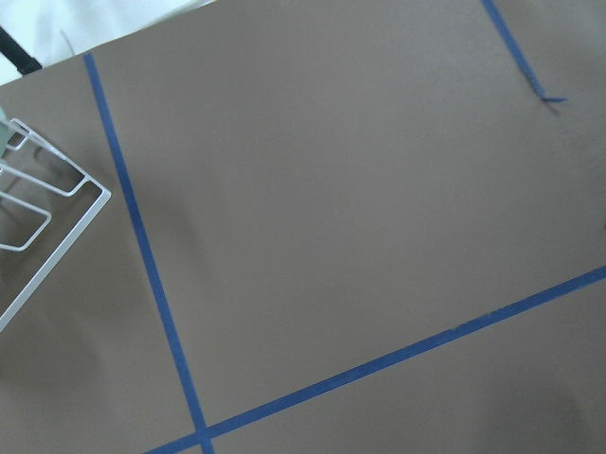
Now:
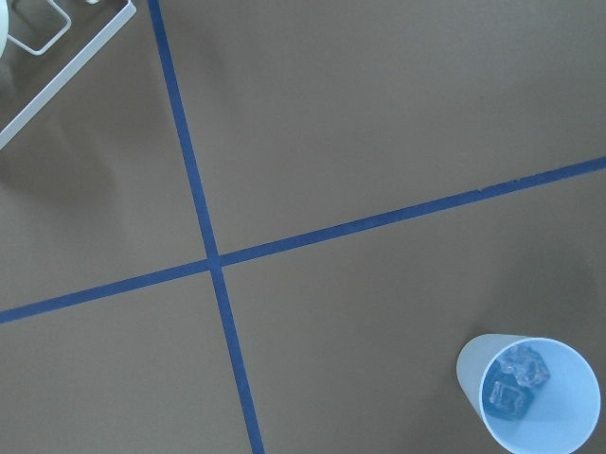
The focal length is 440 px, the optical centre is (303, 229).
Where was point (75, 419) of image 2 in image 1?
out of view
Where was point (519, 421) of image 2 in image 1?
out of view
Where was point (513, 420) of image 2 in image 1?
out of view
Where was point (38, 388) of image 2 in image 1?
out of view
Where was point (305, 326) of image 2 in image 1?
out of view
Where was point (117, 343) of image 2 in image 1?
out of view
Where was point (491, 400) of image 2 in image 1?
out of view
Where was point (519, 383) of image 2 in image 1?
out of view
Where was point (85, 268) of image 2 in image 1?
out of view
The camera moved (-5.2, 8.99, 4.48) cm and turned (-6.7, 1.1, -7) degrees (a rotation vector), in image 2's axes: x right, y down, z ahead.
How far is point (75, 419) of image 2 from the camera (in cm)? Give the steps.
In image 1: out of view, so can't triangulate
Estimated depth ~ 37.2 cm
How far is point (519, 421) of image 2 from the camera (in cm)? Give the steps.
In image 1: out of view, so can't triangulate
Estimated depth ~ 33.0 cm
